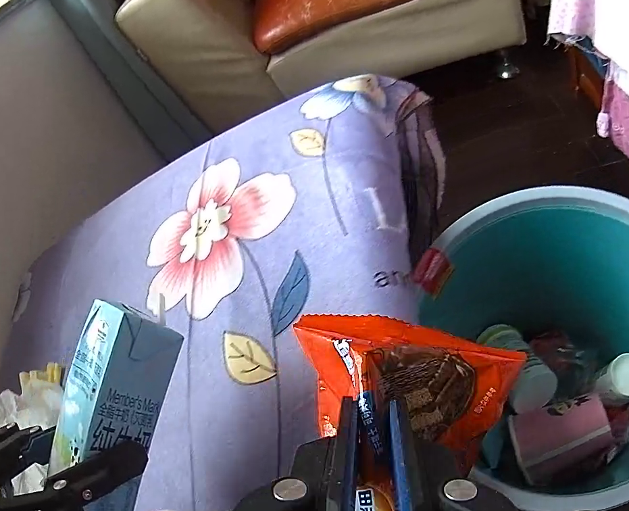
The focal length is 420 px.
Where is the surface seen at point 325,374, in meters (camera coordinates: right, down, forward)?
(0.003, 0.038, 0.130)

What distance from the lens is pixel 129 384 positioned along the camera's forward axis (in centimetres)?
18.3

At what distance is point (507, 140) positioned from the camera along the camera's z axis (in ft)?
2.998

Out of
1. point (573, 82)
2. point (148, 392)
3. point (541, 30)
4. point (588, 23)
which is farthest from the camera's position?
point (541, 30)

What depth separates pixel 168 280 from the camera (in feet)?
1.169

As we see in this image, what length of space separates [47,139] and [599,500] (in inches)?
40.31

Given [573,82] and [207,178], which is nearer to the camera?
[207,178]

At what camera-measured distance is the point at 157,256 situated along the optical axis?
0.388 meters

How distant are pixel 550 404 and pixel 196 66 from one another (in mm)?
1000

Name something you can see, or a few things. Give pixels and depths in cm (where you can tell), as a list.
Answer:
- orange snack bag (412,392)
- bin (574,277): 32.6 cm

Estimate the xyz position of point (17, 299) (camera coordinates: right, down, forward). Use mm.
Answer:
(-493, 53, 554)

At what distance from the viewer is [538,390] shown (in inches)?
12.76

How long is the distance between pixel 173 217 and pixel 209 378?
0.645 ft

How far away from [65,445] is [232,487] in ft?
0.342

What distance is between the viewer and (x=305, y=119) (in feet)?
1.263

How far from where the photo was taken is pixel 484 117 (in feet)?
3.229

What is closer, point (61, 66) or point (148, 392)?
point (148, 392)

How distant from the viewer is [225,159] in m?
0.414
